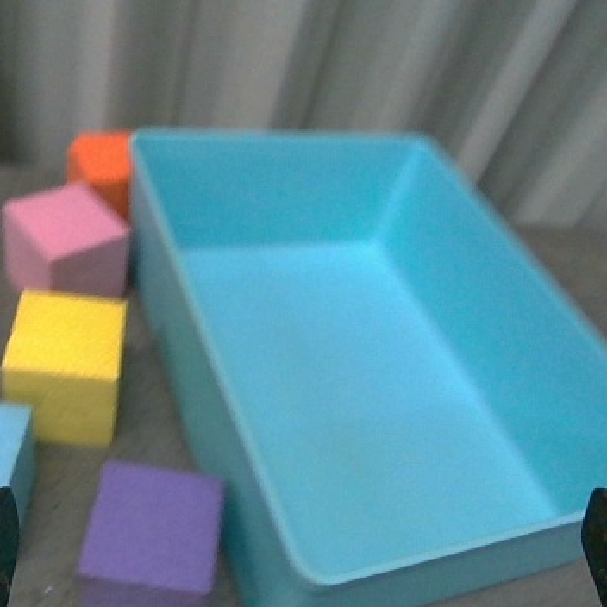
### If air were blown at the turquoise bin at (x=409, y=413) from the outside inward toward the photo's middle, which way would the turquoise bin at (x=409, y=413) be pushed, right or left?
Left

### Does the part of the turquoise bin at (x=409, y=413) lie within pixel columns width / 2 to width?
Yes

